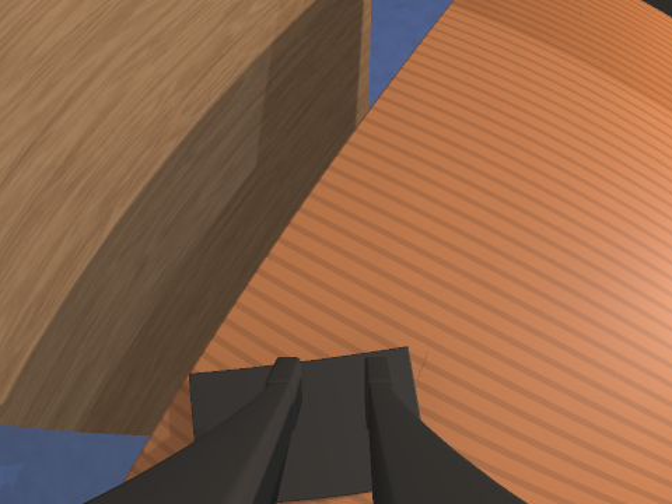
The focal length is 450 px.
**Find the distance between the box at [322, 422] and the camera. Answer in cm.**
21.6 centimetres

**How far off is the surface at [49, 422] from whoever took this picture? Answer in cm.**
40.4 centimetres

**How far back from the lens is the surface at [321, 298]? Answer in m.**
0.264 metres

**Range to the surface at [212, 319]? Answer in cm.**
69.3 centimetres

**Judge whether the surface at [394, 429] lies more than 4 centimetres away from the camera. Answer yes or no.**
yes

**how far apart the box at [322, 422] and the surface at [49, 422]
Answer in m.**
0.373 metres

